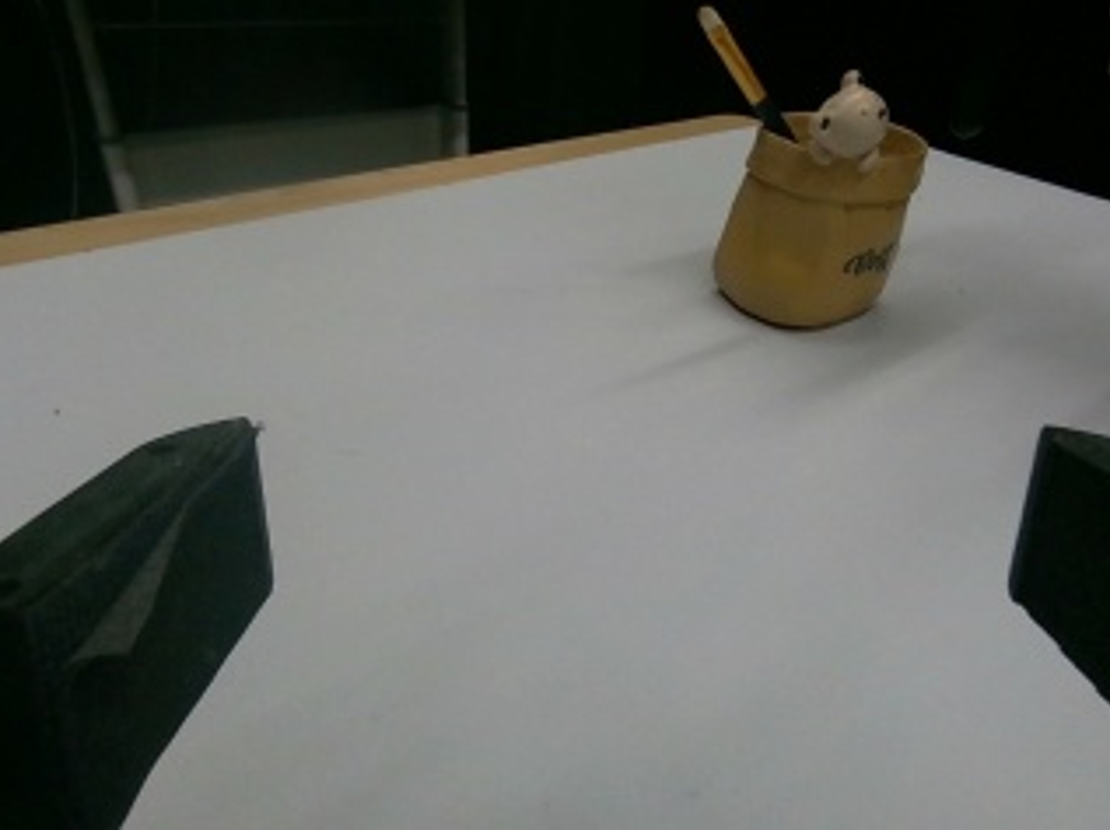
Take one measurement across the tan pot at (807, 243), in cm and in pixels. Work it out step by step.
Real span ≈ 7.4 cm
Edge pixels: (739, 193), (899, 246)
Apparent span = √((899 - 739)² + (246 - 193)²) = 169 px
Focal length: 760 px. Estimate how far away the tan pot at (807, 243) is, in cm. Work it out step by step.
Depth = focal length × real span / apparent span = 760 × 7.4 / 169 = 33.3 cm
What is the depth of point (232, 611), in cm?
7.6
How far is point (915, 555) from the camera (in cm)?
23.2
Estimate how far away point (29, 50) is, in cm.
133.5
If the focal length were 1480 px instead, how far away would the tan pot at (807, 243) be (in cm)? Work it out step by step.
Depth = focal length × real span / apparent span = 1480 × 7.4 / 169 = 64.8 cm
